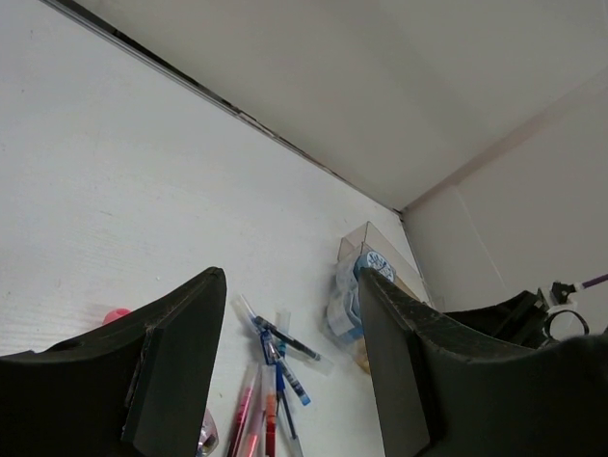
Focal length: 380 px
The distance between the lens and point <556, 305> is 45 cm.
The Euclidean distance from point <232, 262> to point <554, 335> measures 39 cm.
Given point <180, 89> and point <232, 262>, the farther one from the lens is point <180, 89>.
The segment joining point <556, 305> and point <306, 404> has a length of 32 cm.
